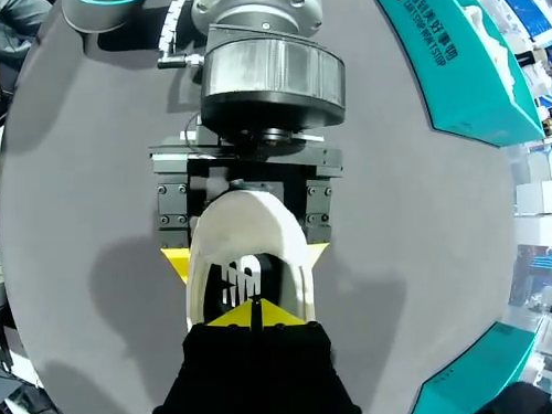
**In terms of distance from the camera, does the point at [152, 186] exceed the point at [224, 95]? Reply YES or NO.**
YES

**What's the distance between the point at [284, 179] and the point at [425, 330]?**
11.5 inches

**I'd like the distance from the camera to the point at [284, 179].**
8.3 inches

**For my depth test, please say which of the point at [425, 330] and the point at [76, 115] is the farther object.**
the point at [425, 330]

